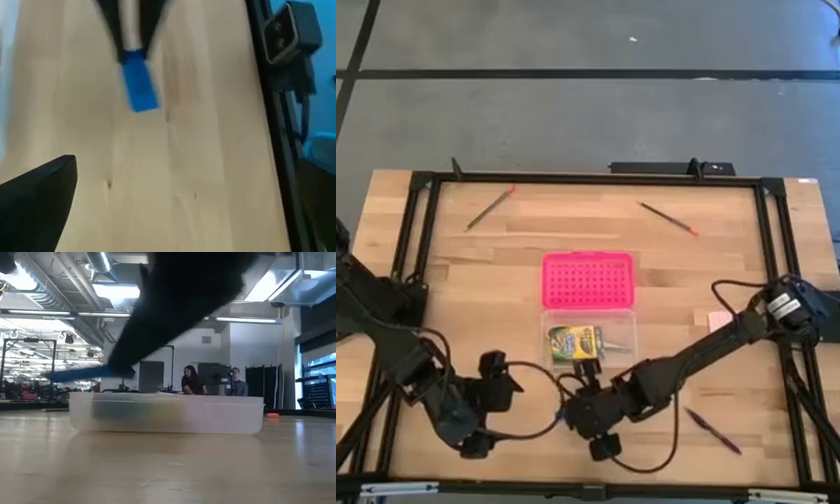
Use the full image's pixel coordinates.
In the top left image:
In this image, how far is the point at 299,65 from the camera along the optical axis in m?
0.262

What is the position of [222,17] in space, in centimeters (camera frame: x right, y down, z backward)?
(5.7, -11.4, -31.9)

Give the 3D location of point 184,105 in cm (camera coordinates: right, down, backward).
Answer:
(1.5, -1.9, -27.5)

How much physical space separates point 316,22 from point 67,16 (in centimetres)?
22.6

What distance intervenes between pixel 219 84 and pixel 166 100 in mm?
55

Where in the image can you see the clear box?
[1, 91]

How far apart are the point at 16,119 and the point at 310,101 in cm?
24.7

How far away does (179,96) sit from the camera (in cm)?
27.8

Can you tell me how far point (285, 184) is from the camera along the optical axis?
0.869ft

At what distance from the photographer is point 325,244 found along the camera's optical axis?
9.2 cm

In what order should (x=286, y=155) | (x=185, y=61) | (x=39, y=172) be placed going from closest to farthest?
(x=39, y=172) < (x=286, y=155) < (x=185, y=61)

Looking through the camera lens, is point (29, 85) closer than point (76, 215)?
No

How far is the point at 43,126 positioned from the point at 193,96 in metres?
0.133

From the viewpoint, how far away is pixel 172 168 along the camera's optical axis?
25.4cm

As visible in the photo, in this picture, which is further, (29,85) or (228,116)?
(228,116)

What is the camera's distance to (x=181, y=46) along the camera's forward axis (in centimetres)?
29.7

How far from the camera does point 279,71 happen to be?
28.7 centimetres

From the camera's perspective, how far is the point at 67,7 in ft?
0.951
